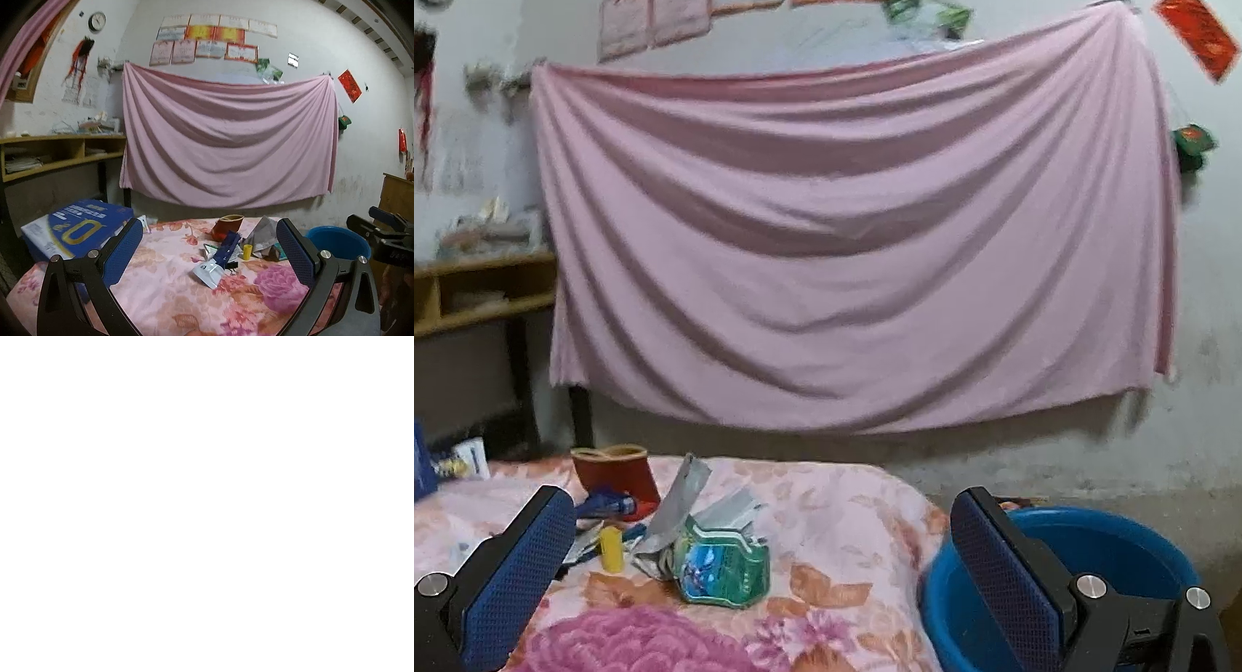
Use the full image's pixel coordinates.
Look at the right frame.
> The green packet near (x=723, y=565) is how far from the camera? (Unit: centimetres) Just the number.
25.7
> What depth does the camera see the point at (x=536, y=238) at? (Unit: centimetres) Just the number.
115.6
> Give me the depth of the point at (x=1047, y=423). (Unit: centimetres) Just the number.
116.9
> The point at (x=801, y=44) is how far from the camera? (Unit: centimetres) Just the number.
106.3
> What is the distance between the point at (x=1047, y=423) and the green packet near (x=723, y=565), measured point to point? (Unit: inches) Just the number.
45.6
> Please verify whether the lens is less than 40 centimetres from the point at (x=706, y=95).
Nope
